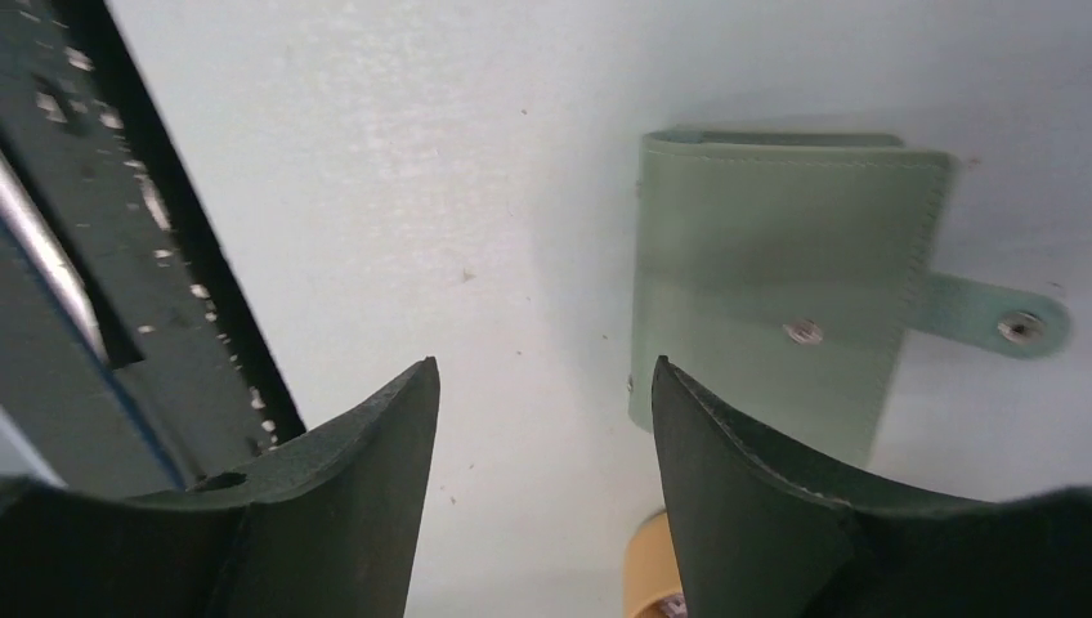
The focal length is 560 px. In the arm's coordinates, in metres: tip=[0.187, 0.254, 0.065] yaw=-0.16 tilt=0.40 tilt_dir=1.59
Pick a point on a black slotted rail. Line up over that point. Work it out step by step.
Black slotted rail: at (129, 258)
Where the gripper would land: (557, 285)
Gap right in the image ≈ -0.156 m
Gap up in the image ≈ 0.007 m
Image right, in the arm's axes = (cos(yaw), sin(yaw)) = (cos(-0.16), sin(-0.16)) = (0.987, -0.159)
Image up, in the arm's axes = (-sin(yaw), cos(yaw)) = (0.159, 0.987)
Move = gap right × image right + gap up × image up = -0.156 × (0.987, -0.159) + 0.007 × (0.159, 0.987) = (-0.153, 0.032) m
Goal = tip + move = (0.187, 0.254) + (-0.153, 0.032) = (0.034, 0.286) m
Distance to move = √((-0.153)² + 0.032²) = 0.156 m
Lined up to begin with (within 0.02 m)? 0.156 ≥ 0.02, so no
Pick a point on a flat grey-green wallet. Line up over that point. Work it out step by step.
Flat grey-green wallet: at (774, 296)
Where the gripper would land: (557, 285)
Gap right in the image ≈ 0.066 m
Gap up in the image ≈ 0.013 m
Image right, in the arm's axes = (cos(yaw), sin(yaw)) = (cos(-0.16), sin(-0.16)) = (0.987, -0.159)
Image up, in the arm's axes = (-sin(yaw), cos(yaw)) = (0.159, 0.987)
Move = gap right × image right + gap up × image up = 0.066 × (0.987, -0.159) + 0.013 × (0.159, 0.987) = (0.067, 0.002) m
Goal = tip + move = (0.187, 0.254) + (0.067, 0.002) = (0.254, 0.256) m
Distance to move = √(0.067² + 0.002²) = 0.067 m
Lined up to begin with (within 0.02 m)? 0.067 ≥ 0.02, so no
